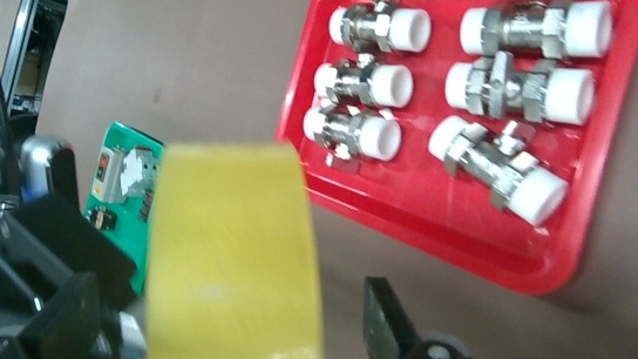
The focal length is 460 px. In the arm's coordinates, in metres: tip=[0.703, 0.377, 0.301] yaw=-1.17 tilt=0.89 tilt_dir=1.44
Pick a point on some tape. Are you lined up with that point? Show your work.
Tape: at (235, 312)
Spot straight below the gripper: (515, 265)
Offset right in the image ≈ 0.029 m, ignoring height (the point only appears left of the landing spot because of the viewpoint)
Offset up in the image ≈ -0.005 m
Image right, in the arm's axes = (cos(yaw), sin(yaw)) = (cos(-1.17), sin(-1.17)) = (0.390, -0.921)
Image up, in the arm's axes = (-sin(yaw), cos(yaw)) = (0.921, 0.390)
Move = offset right × image right + offset up × image up = 0.029 × (0.390, -0.921) + (-0.005) × (0.921, 0.390) = (0.007, -0.029) m
Goal = tip + move = (0.703, 0.377) + (0.007, -0.029) = (0.710, 0.348) m
Length of the move = √(0.007² + (-0.029)²) = 0.030 m
Lined up (within 0.02 m)? 0.030 ≥ 0.02, so no
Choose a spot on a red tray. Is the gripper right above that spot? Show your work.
Red tray: at (407, 198)
Spot straight below the gripper: (515, 265)
Offset right in the image ≈ -0.095 m
Offset up in the image ≈ 0.062 m
Image right, in the arm's axes = (cos(yaw), sin(yaw)) = (cos(-1.17), sin(-1.17)) = (0.390, -0.921)
Image up, in the arm's axes = (-sin(yaw), cos(yaw)) = (0.921, 0.390)
Move = offset right × image right + offset up × image up = -0.095 × (0.390, -0.921) + 0.062 × (0.921, 0.390) = (0.020, 0.112) m
Goal = tip + move = (0.703, 0.377) + (0.020, 0.112) = (0.723, 0.489) m
Length of the move = √(0.020² + 0.112²) = 0.114 m
Lined up (within 0.02 m)? 0.114 ≥ 0.02, so no
